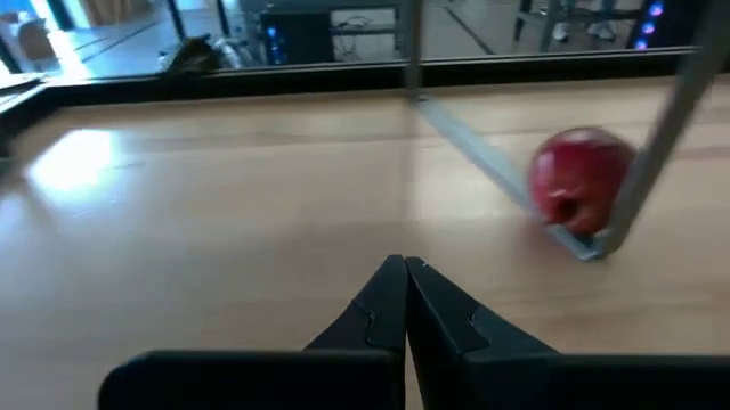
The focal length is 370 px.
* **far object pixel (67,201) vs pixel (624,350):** Pixel (67,201).
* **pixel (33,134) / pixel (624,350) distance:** 0.392 m.
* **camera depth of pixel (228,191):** 0.214 m.
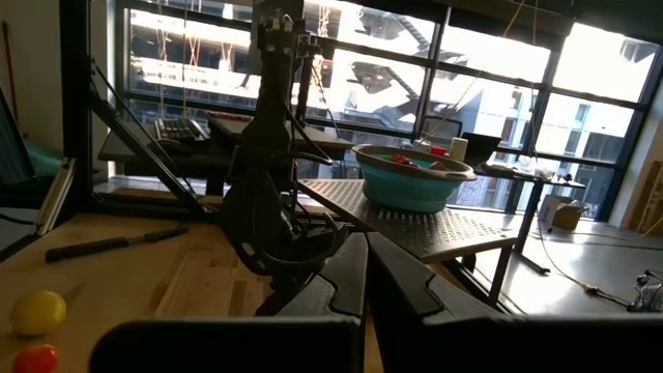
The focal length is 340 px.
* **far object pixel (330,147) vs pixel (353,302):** Pixel (330,147).
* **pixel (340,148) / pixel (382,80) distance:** 2.502 m.
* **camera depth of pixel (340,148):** 1.198 m.
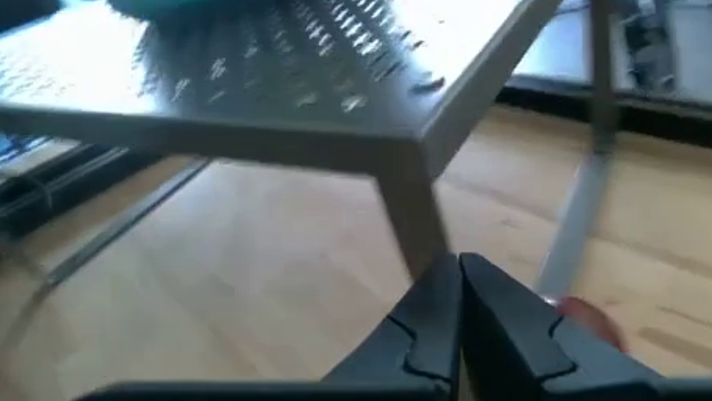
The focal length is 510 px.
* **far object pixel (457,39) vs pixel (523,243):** Pixel (523,243).
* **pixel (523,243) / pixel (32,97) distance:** 0.221 m.
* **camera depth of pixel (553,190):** 0.285 m.
